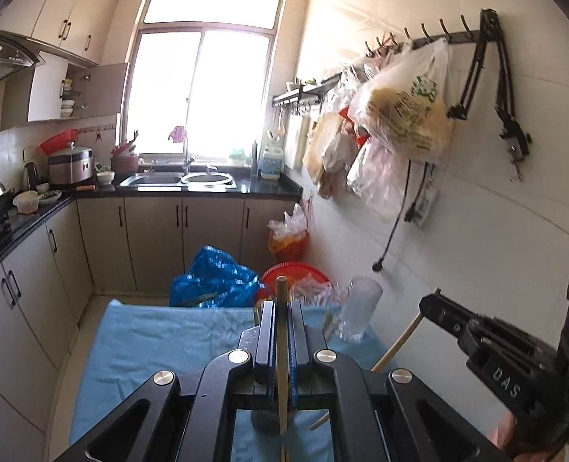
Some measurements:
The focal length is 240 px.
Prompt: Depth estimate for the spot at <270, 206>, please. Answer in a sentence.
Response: Looking through the camera, the spot at <270, 206> is about 148 centimetres away.

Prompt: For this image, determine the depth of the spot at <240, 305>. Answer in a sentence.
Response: From where the picture was taken, the spot at <240, 305> is about 75 centimetres away.

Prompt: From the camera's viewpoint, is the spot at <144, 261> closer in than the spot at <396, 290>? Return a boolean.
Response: false

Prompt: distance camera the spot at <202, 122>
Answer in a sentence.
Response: The camera depth at the spot at <202, 122> is 172 centimetres.

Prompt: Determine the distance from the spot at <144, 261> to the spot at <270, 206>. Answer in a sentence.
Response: The spot at <270, 206> lies at a distance from the spot at <144, 261> of about 89 centimetres.

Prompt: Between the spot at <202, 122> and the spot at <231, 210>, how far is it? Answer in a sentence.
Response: The straight-line distance between the spot at <231, 210> and the spot at <202, 122> is 87 centimetres.

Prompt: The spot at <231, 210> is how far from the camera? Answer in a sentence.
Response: The spot at <231, 210> has a depth from the camera of 142 centimetres.

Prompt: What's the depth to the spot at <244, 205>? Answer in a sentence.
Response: Seen from the camera, the spot at <244, 205> lies at a depth of 143 centimetres.

